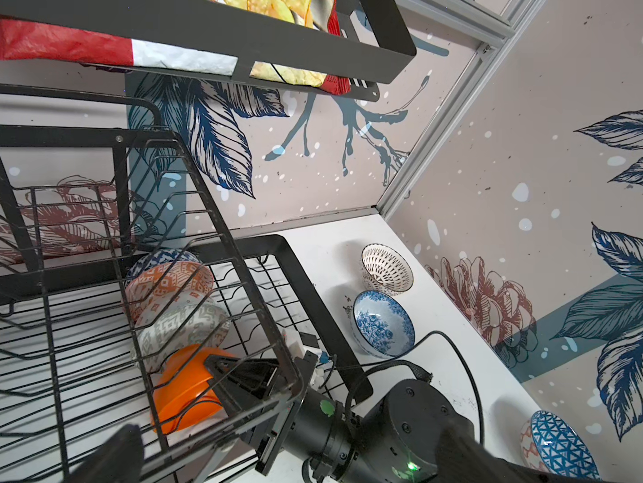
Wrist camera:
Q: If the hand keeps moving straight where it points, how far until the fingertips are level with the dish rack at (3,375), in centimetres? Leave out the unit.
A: 19.3
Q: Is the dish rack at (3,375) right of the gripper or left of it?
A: left
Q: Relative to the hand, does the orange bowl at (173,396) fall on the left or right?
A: left
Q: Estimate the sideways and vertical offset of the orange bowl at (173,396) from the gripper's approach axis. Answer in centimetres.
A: left: 11.0, down: 15.8
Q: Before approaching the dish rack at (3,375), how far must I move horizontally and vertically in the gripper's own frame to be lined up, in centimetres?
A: left: 31.6, down: 17.0
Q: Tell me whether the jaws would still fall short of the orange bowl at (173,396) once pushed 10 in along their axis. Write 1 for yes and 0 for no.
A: 0
